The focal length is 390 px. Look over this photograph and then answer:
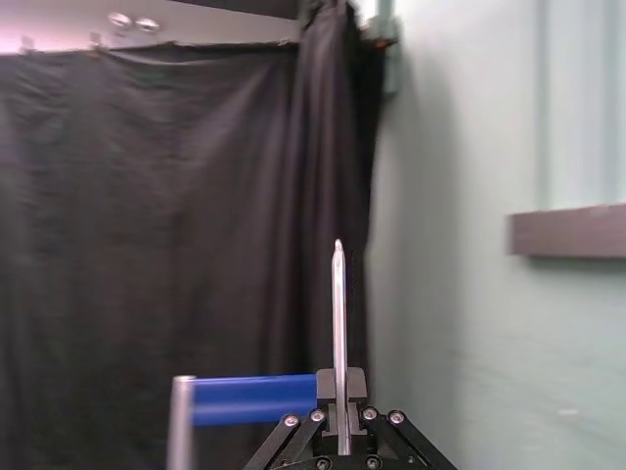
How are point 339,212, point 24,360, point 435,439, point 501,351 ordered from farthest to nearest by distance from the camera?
point 24,360, point 435,439, point 339,212, point 501,351

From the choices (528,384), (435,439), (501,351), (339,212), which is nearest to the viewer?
(528,384)

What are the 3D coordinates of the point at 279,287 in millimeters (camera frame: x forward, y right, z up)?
(1165, -113, -139)

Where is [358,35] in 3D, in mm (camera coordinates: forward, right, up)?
(1203, 131, 646)

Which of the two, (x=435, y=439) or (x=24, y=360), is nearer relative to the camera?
(x=435, y=439)

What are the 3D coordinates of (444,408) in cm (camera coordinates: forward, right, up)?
(107.4, 35.8, -47.0)

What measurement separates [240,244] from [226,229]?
0.224 feet

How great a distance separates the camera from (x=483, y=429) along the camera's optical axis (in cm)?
92.4

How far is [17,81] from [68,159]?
335 mm

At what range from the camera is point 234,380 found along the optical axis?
0.633 metres

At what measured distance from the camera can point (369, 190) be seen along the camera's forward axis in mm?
1138

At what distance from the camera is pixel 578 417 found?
0.692m

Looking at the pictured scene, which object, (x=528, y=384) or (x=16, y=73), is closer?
(x=528, y=384)

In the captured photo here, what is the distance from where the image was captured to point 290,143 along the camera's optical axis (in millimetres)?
1220

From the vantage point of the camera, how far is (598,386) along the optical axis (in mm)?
658

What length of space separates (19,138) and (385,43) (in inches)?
51.69

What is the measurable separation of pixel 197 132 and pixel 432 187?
0.800 metres

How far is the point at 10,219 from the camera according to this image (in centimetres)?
133.1

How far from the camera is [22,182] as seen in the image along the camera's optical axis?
1335 mm

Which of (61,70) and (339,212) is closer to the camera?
(339,212)

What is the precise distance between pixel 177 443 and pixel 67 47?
144.3cm

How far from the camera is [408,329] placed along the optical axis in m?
1.263

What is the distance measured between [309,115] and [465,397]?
0.913 m
